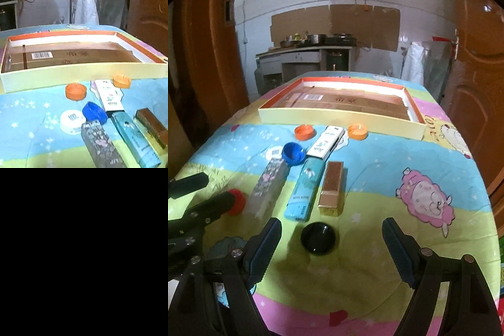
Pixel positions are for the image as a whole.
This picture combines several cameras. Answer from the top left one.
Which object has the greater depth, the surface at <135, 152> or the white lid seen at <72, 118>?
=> The white lid seen at <72, 118>.
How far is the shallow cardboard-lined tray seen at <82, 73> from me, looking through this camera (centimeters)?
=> 27.3 centimeters.
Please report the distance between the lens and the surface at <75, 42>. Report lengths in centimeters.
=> 47.3 centimeters.
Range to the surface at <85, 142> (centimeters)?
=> 17.4 centimeters.
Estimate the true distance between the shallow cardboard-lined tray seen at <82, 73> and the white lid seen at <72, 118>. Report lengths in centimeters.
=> 9.7 centimeters.
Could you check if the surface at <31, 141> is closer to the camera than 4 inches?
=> No.
